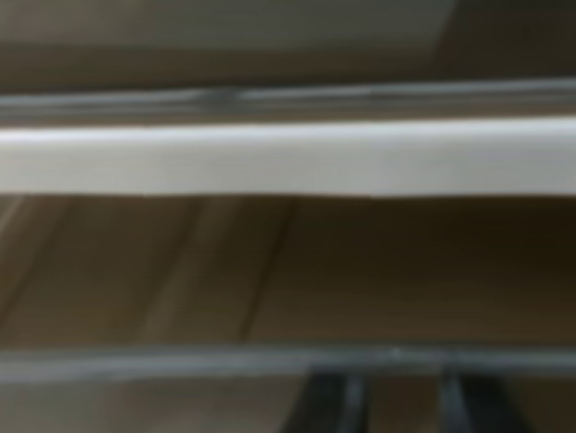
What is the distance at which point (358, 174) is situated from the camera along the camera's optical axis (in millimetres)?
140

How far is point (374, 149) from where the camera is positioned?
0.446 ft

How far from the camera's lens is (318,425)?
103 mm

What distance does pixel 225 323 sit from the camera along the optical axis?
260 mm

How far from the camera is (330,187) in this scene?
0.472ft

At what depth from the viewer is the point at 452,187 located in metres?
0.136

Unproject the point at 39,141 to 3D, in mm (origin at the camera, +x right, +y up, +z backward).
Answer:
(-35, 11, -156)

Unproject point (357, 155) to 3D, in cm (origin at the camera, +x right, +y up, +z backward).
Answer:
(0.9, 0.8, -13.8)

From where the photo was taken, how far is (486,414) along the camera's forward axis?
4.05 inches

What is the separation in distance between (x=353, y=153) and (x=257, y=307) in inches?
4.99

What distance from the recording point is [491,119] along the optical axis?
12.6 cm

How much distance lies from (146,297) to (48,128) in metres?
0.124

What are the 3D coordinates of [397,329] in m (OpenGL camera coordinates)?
(0.025, -0.026, -0.243)

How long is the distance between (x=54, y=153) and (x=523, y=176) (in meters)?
0.068

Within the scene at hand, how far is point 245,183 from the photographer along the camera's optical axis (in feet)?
0.488
